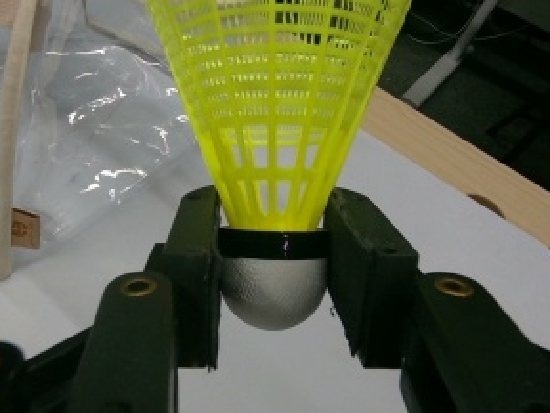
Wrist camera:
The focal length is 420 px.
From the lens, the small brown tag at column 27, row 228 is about 0.256 meters away.
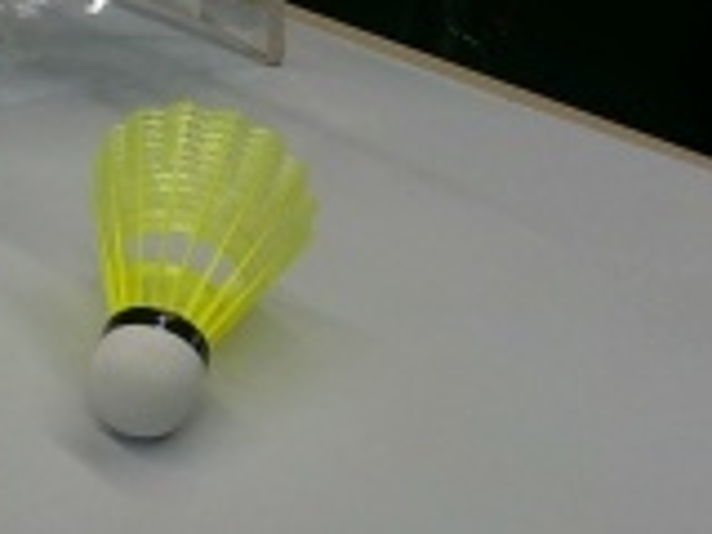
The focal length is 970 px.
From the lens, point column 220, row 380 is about 0.250 meters away.
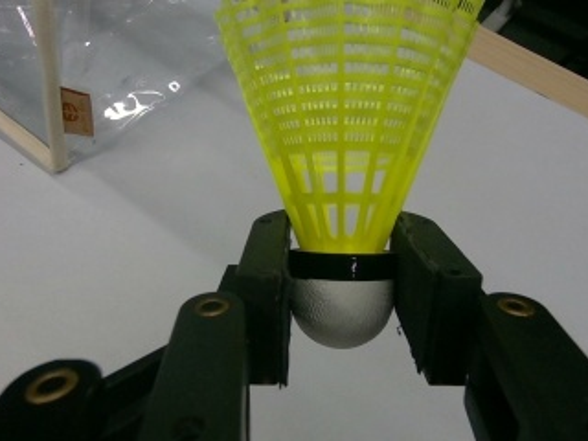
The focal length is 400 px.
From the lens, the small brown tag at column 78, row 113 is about 0.258 meters away.
